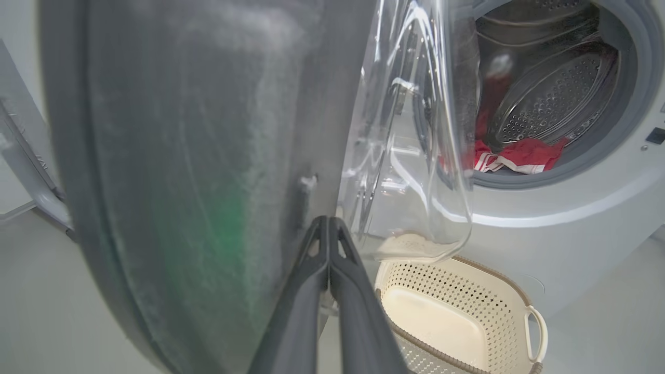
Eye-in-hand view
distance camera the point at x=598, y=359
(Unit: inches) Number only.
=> 21.6
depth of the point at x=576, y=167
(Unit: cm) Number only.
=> 40.1
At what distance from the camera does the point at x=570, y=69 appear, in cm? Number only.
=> 57.2
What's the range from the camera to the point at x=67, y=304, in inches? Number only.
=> 19.5
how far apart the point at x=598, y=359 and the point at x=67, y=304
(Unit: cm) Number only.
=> 117.3
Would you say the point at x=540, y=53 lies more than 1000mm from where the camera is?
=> no
